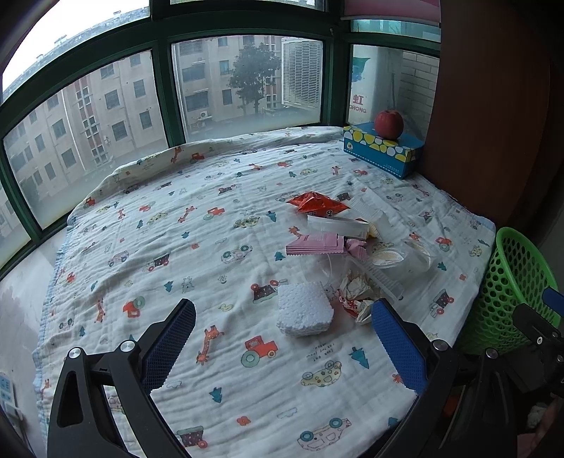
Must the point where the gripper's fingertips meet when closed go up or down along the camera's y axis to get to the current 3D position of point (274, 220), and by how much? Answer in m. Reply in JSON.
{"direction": "up", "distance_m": 0.070}

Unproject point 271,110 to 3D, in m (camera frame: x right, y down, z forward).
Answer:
(-0.037, -0.464, 0.684)

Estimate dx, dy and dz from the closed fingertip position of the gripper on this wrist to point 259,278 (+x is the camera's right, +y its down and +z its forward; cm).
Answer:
(-3.0, 2.0, 16.9)

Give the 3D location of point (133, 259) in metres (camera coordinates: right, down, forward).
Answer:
(-0.263, 0.036, 0.319)

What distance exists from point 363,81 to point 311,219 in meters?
0.96

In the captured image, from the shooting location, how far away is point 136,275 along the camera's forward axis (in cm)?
30.9

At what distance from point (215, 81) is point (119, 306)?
0.64m

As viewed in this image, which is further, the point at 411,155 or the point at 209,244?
the point at 411,155

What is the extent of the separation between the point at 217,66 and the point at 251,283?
0.63 metres

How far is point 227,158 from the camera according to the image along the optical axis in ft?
1.99

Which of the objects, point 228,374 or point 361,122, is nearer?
point 228,374

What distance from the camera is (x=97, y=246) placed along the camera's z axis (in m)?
0.36

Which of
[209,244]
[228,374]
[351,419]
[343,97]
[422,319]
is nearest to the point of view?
[351,419]

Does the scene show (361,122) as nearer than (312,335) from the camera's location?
No

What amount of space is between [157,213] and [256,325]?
0.34m

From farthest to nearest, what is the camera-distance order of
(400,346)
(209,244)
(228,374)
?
(209,244), (228,374), (400,346)

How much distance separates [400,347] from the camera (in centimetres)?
7.4

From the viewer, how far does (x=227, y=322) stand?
0.825 ft

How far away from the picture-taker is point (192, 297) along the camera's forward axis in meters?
0.28

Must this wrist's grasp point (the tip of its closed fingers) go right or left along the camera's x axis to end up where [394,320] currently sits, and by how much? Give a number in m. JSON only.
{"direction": "right", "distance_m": 0.052}

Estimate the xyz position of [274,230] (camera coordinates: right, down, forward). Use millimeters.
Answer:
(-12, -15, 375)

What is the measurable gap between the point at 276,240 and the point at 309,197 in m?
0.09

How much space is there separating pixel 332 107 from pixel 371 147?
36.5 cm

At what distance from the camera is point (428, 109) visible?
2.762 feet

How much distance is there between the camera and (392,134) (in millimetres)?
478

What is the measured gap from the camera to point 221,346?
23.1 centimetres

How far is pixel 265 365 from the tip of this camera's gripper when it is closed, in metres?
0.14
